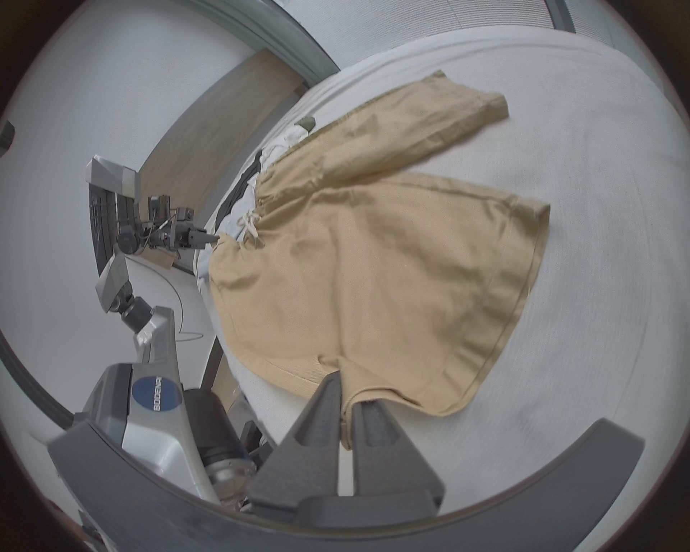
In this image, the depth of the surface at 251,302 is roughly 0.23 m.
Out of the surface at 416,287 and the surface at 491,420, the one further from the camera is the surface at 416,287.
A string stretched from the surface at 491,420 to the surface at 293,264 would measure 0.23 m.
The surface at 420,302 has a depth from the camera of 0.12 m.
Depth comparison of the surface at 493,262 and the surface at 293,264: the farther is the surface at 293,264.
